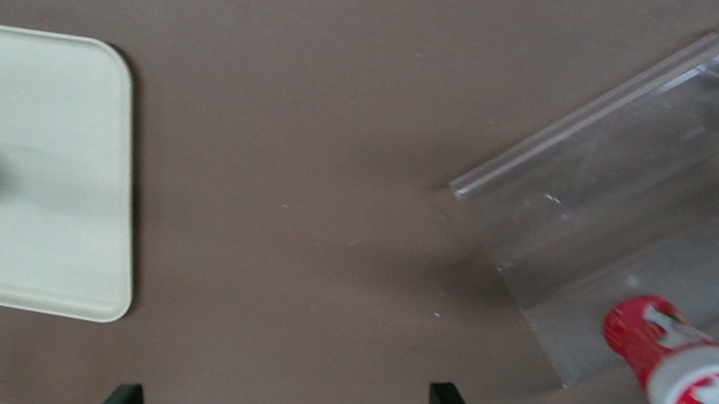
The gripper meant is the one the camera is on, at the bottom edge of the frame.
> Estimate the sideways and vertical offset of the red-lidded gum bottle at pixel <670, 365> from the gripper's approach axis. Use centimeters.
20.9cm right; 4.5cm down
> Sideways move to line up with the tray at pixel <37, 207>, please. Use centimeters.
25.7cm left
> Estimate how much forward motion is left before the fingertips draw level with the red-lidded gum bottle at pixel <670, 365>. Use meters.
0.116m
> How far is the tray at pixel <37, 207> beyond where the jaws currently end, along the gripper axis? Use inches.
12.0in
